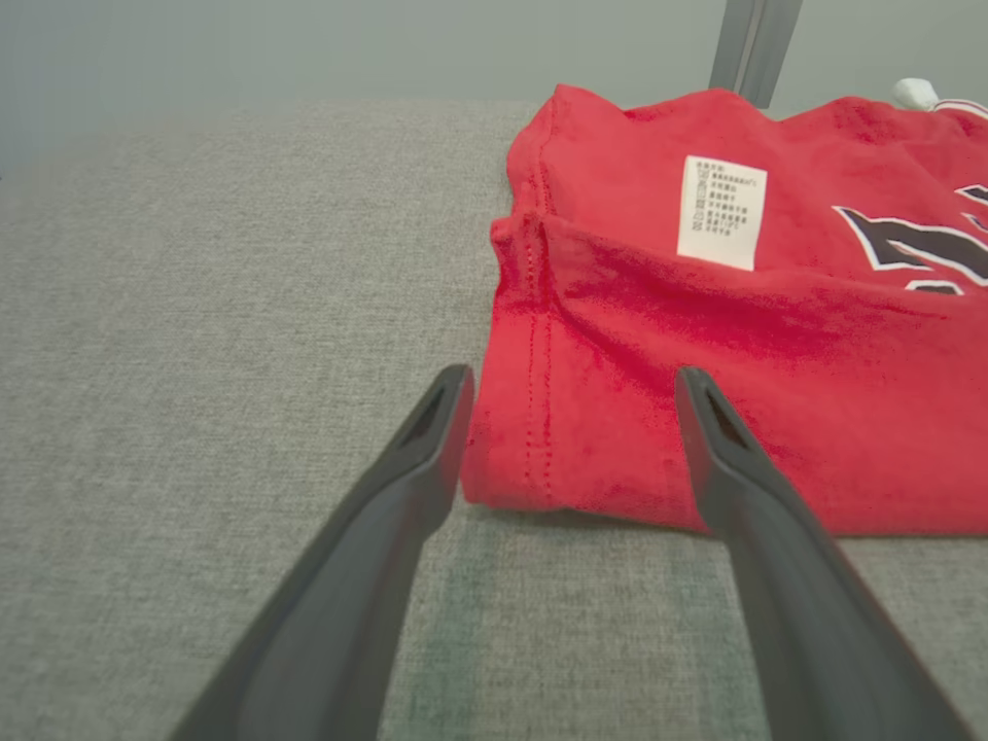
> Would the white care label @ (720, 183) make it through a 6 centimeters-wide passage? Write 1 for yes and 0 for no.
1
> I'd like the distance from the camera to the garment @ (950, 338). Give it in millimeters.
The depth is 155 millimeters.
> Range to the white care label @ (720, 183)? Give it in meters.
Estimated at 0.15 meters.
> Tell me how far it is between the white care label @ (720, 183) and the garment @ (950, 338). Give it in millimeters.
~88 millimeters
